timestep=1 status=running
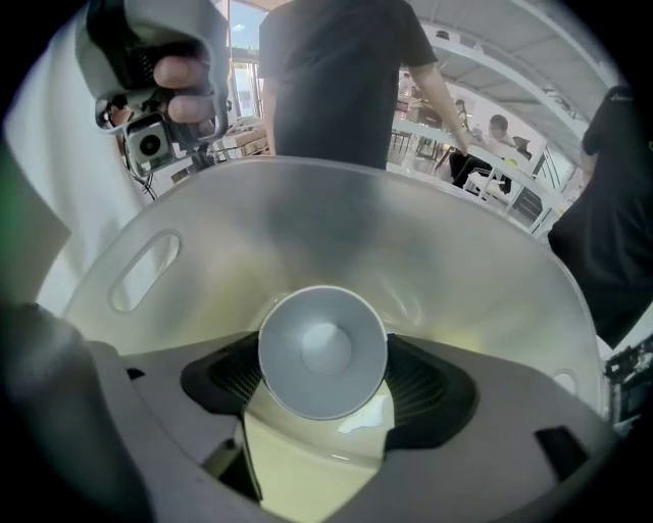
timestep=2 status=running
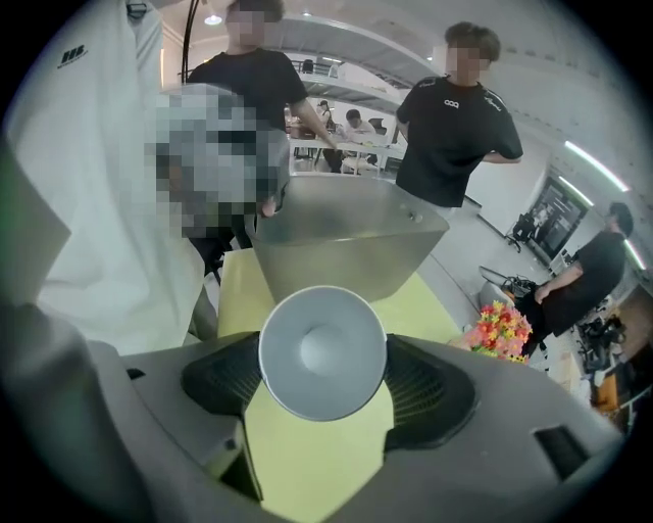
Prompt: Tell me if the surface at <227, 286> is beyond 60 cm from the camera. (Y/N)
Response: N

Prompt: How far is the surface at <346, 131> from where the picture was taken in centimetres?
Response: 117.7

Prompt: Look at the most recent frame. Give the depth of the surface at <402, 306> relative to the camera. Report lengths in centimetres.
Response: 42.3

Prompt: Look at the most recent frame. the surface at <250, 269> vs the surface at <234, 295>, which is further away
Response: surface at <250, 269>

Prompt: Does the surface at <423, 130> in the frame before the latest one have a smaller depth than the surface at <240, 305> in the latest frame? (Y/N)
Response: N

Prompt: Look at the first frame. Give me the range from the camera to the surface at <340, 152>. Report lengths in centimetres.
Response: 45.2

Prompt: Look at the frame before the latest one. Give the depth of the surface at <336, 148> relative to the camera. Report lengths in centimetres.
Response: 44.3

